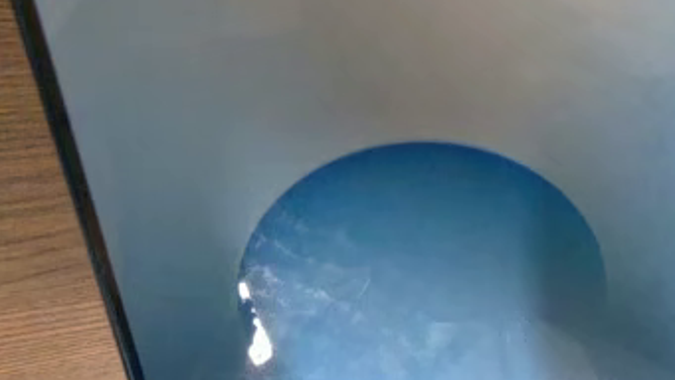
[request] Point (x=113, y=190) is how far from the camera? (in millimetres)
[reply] Approximately 77 mm.
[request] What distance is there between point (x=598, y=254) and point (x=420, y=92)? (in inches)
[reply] approx 1.2 in
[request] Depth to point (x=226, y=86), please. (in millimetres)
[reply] Estimated at 71 mm.
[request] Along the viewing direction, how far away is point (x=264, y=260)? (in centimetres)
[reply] It's roughly 7.9 cm from the lens.
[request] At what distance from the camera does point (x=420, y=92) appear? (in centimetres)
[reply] Its depth is about 6.9 cm.
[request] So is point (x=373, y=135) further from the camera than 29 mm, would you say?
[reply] Yes
